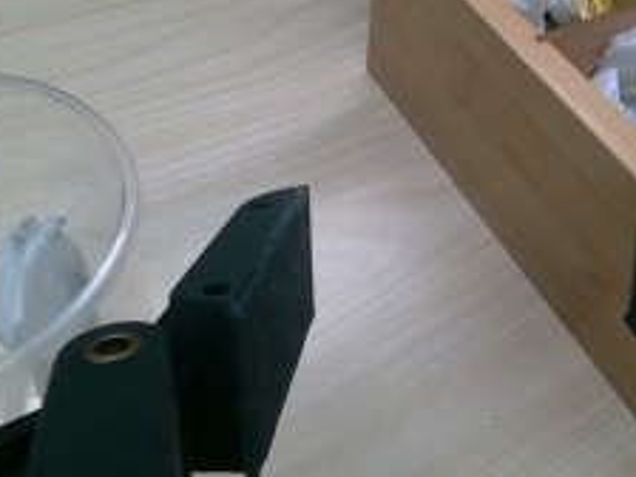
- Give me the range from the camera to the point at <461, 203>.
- 0.233m
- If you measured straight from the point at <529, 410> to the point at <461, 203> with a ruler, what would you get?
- 0.082m
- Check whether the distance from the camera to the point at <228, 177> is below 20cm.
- no
